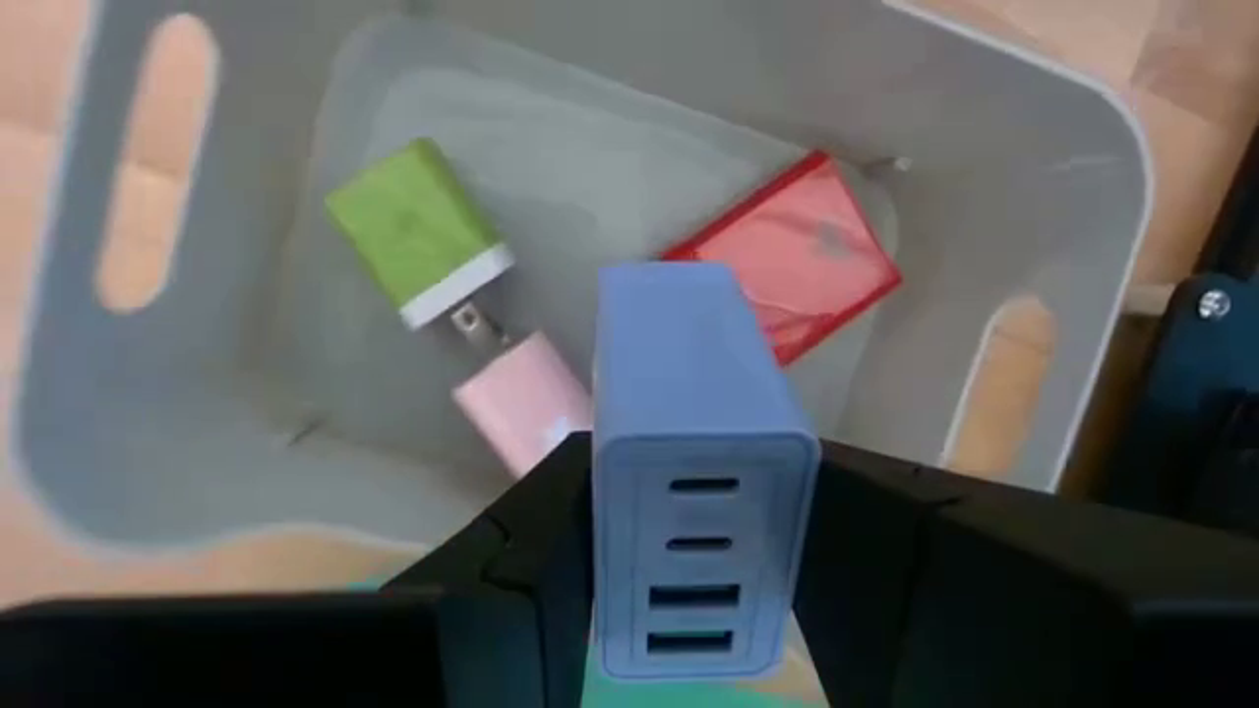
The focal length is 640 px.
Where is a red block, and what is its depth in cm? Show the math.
Position in the image: (791, 256)
Endpoints: (742, 200), (830, 333)
Span in pixels = sqrt((830 - 742)^2 + (333 - 200)^2) = 159 px
True span: about 4.5 cm
Distance from the camera = focal length * true span / span in pixels = 640 * 4.5 / 159 = 18.1 cm
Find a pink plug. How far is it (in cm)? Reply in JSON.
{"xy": [516, 408], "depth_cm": 15.4}
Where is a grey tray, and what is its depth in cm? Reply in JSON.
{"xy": [1023, 138], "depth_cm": 14.1}
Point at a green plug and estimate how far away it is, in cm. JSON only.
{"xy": [418, 229], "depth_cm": 15.7}
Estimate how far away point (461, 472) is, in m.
0.200
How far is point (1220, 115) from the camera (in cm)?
21.9
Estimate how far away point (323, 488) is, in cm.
16.0
